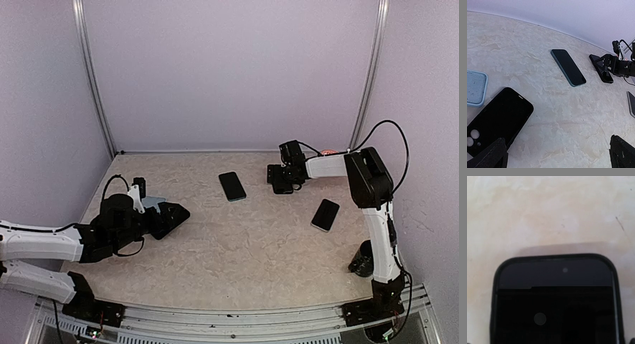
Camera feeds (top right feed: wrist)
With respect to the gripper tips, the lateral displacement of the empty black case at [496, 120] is 10.7 cm left.
